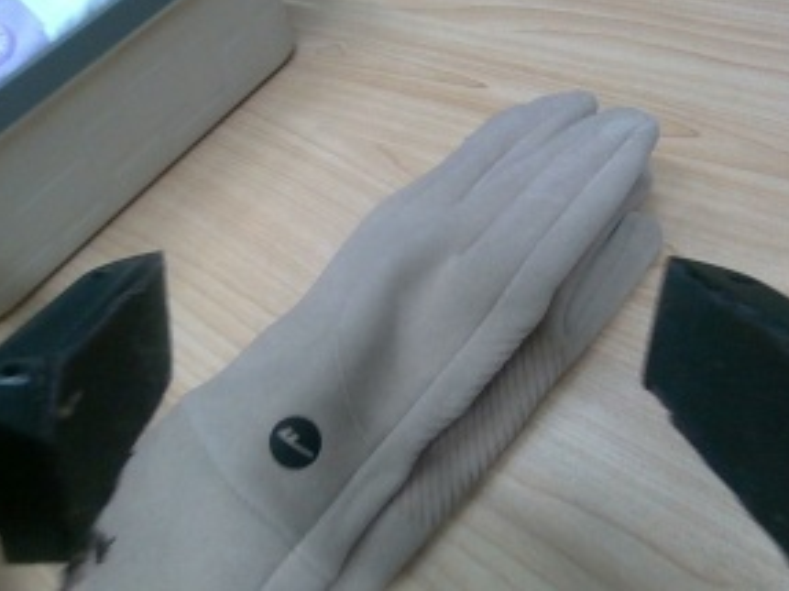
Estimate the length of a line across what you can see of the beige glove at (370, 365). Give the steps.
Real span ≈ 7.9 cm
Opposite edges: (304, 297), (479, 477)
Span in pixels = √((479 - 304)² + (477 - 297)²) = 251 px
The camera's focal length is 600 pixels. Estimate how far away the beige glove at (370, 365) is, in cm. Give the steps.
Distance = focal length · real span / span in pixels = 600 · 7.9 / 251 = 18.9 cm
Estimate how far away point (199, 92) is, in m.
0.312
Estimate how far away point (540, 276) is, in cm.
18.5
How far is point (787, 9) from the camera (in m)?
0.277
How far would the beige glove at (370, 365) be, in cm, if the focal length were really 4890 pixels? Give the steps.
Distance = focal length · real span / span in pixels = 4890 · 7.9 / 251 = 153.9 cm
